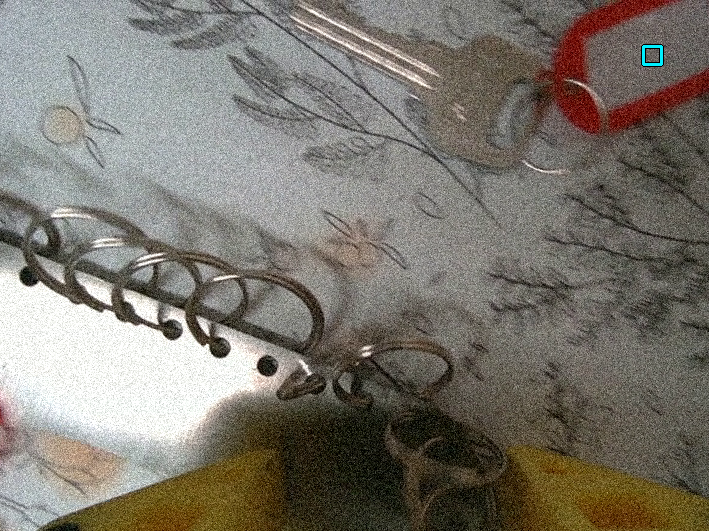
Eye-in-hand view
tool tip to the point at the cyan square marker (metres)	0.097
